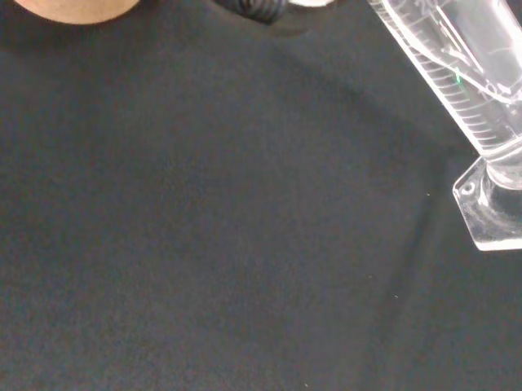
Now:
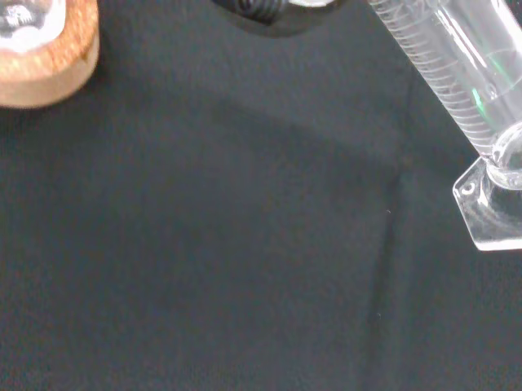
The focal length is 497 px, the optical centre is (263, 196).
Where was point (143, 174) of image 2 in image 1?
[180, 115]
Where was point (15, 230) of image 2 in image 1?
[42, 152]
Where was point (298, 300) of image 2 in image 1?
[319, 271]
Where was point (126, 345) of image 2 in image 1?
[141, 289]
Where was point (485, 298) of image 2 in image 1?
[507, 299]
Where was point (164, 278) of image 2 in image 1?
[187, 228]
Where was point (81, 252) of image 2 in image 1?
[107, 187]
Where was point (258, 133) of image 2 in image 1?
[306, 90]
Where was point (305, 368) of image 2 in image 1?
[314, 340]
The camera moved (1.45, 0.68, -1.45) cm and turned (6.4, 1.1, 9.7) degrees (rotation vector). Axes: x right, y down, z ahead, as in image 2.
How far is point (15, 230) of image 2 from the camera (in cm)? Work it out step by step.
In image 1: (42, 152)
Lens distortion: small
Corrected for the turn = (42, 152) rotated by (-6.4, -1.1, -9.7) degrees = (31, 246)
Parallax in x = 31 - 15 = 16 px
Pixels from centre = 31 - 263 = -232 px
Depth = (focal length * move right - pixels from centre * move ahead) / parallax = (497 * 1.45 - (-232) * (-1.45)) / 16 = (720.65 - 336.4) / 16 = 384.25 / 16 = 24.0 cm
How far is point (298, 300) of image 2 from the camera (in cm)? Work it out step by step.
In image 1: (319, 271)
Lens distortion: small
Corrected for the turn = (319, 271) rotated by (-6.4, -1.1, -9.7) degrees = (327, 318)
Parallax in x = 327 - 298 = 29 px
Pixels from centre = 327 - 263 = 64 px
Depth = (focal length * move right - pixels from centre * move ahead) / parallax = (497 * 1.45 - 64 * (-1.45)) / 29 = (720.65 - (-92.8)) / 29 = 813.45 / 29 = 28.1 cm
